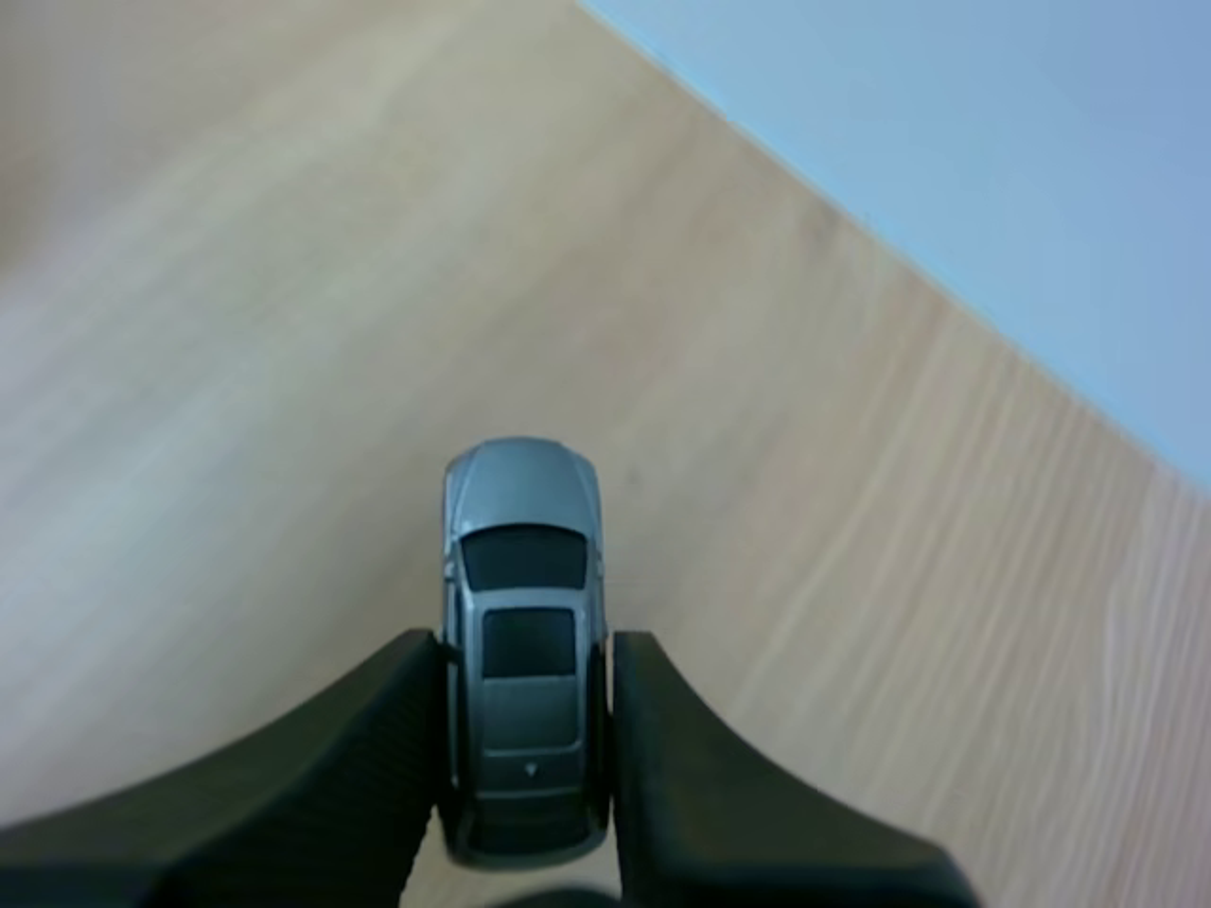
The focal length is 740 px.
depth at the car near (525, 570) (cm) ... 11.1
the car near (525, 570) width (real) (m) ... 0.024
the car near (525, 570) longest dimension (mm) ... 65
